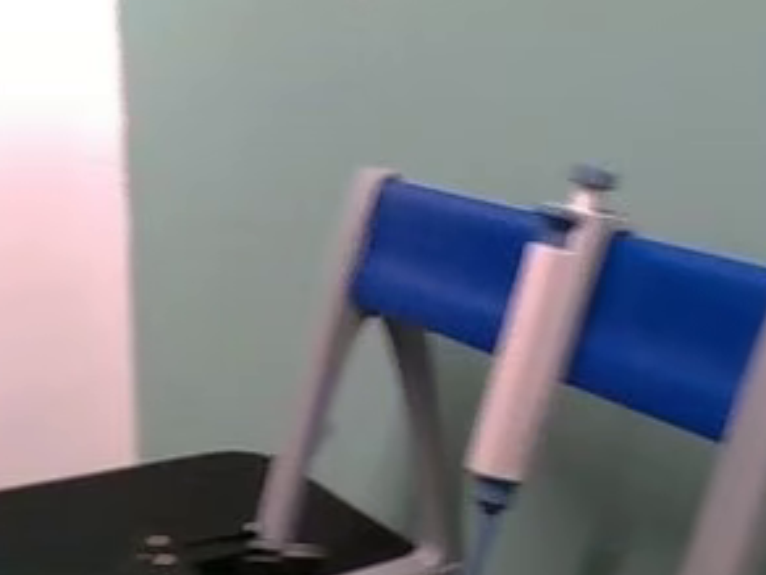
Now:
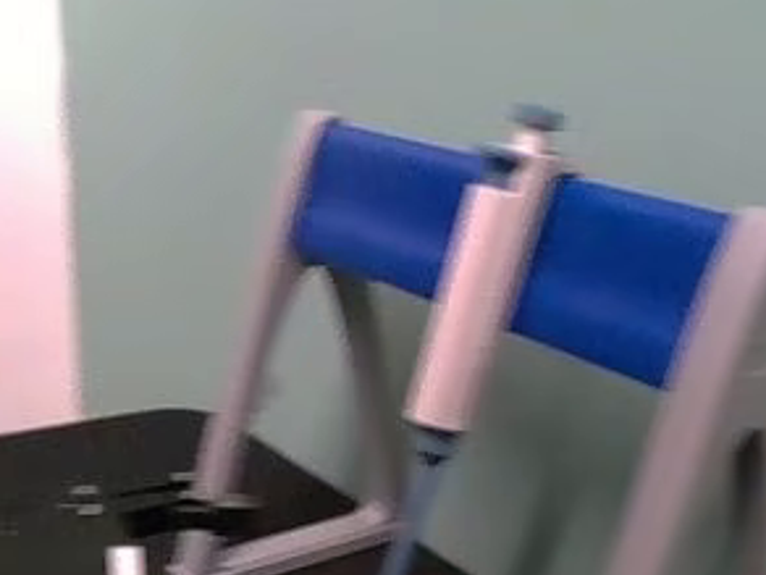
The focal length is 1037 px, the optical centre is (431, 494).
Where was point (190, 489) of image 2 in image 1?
[257, 538]
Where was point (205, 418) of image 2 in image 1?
[267, 464]
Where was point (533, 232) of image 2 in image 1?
[589, 287]
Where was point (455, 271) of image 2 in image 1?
[515, 326]
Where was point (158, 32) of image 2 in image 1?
[217, 90]
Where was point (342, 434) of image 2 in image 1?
[397, 478]
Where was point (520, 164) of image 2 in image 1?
[578, 223]
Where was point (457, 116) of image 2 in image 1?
[511, 171]
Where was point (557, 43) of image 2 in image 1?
[609, 101]
